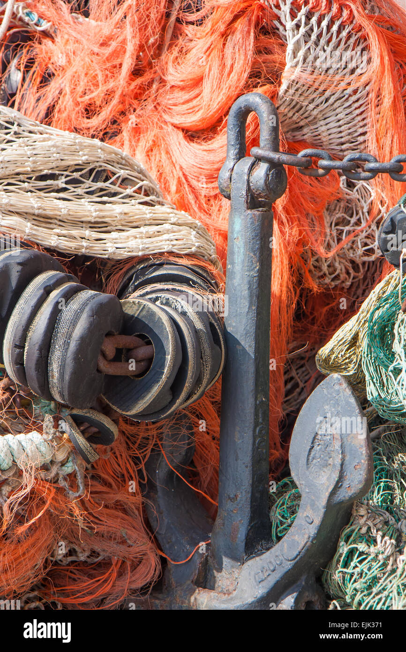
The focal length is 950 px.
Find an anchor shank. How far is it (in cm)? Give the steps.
Pixel: (244, 379)
Edges: (240, 562), (250, 161)
Span in the image = sqrt((250 - 240)^2 + (562 - 161)^2) = 401 px
Actual span ≈ 75.1 cm
Depth = focal length * actual span / span in the image = 950 * 75.1 / 401 = 177.9 cm
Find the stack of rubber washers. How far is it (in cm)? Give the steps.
Pixel: (172, 338)
Edges: (155, 420), (181, 264)
Span in the image = sqrt((181 - 155)^2 + (420 - 264)^2) = 158 px
Actual span ≈ 27.8 cm
Depth = focal length * actual span / span in the image = 950 * 27.8 / 158 = 167.2 cm
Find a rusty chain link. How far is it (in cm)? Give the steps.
Pixel: (133, 355)
Edges: (98, 357), (153, 353)
Span in the image = sqrt((153 - 98)^2 + (357 - 353)^2) = 55 px
Actual span ≈ 9.3 cm
Depth = focal length * actual span / span in the image = 950 * 9.3 / 55 = 160.6 cm
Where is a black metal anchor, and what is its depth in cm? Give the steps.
Pixel: (246, 434)
Edges: (250, 606), (266, 97)
Span in the image = sqrt((266 - 250)^2 + (606 - 97)^2) = 509 px
Actual span ≈ 95.0 cm
Depth = focal length * actual span / span in the image = 950 * 95.0 / 509 = 177.3 cm
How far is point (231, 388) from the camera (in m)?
1.79
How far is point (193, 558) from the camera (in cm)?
185.4
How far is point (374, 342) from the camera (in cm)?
177.3
